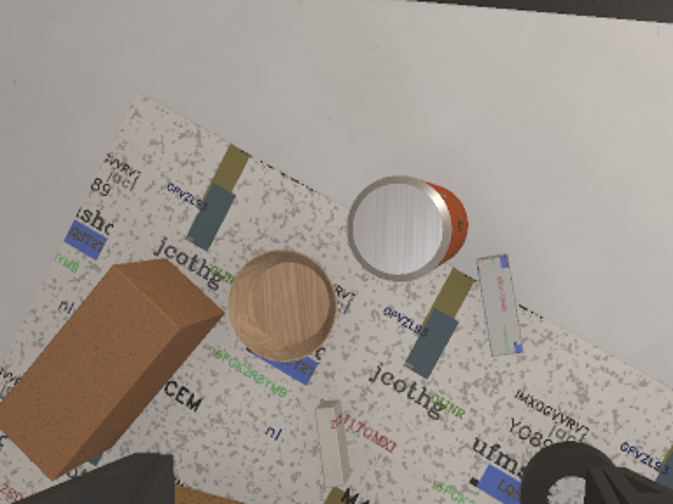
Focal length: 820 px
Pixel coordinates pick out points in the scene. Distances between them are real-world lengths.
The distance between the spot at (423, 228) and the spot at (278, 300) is 7.1 in.
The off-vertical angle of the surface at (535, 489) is 90 degrees.
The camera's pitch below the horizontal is 77 degrees.
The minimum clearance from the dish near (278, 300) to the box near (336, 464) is 1.3 in.
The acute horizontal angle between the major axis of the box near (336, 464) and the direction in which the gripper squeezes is 81 degrees.
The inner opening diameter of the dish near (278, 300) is 2.8 in.
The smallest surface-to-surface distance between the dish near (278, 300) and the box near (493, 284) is 3.6 in.
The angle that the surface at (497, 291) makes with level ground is 0 degrees.
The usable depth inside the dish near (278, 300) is 0.7 in.
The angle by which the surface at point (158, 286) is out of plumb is 0 degrees.
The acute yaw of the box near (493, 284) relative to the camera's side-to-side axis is 81 degrees.
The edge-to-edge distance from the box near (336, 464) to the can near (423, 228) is 4.1 in.
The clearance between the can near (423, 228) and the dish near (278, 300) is 1.7 in.
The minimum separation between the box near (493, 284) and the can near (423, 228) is 0.5 in.
